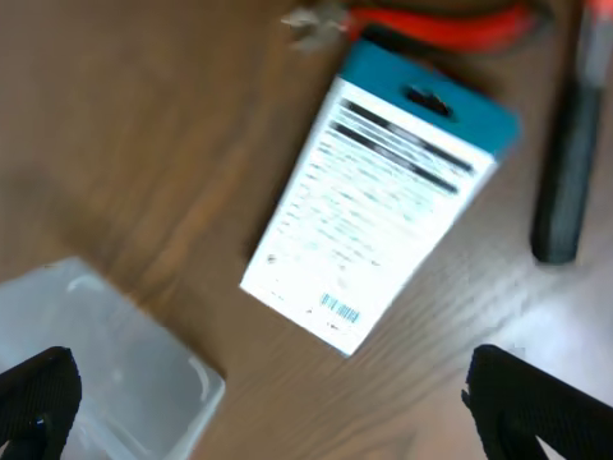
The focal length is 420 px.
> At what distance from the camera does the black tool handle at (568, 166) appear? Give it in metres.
about 0.173 m
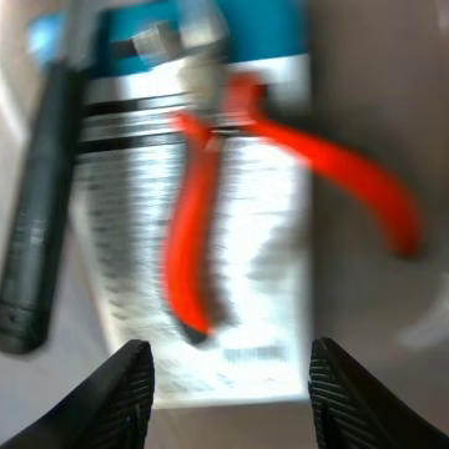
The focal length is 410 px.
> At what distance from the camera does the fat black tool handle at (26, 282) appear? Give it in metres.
about 0.121 m
